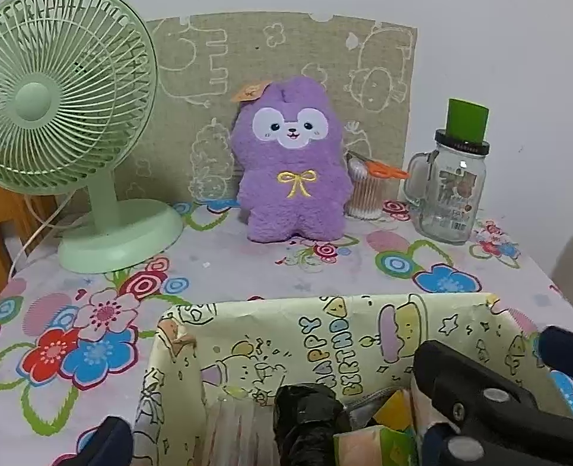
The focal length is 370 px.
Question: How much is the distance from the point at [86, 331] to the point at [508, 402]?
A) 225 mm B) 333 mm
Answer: B) 333 mm

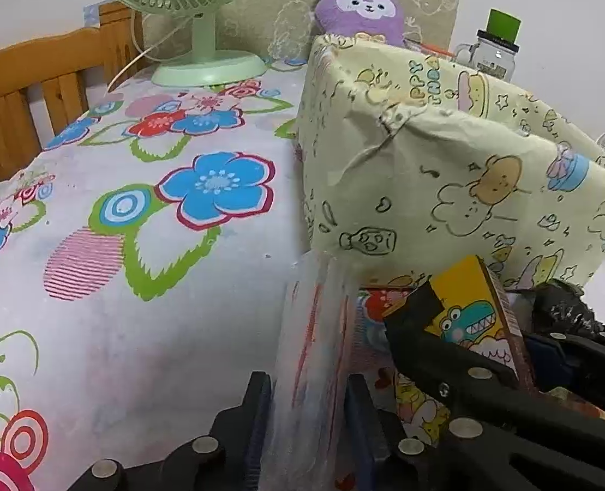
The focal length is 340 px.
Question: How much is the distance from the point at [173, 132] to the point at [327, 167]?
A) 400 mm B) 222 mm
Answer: B) 222 mm

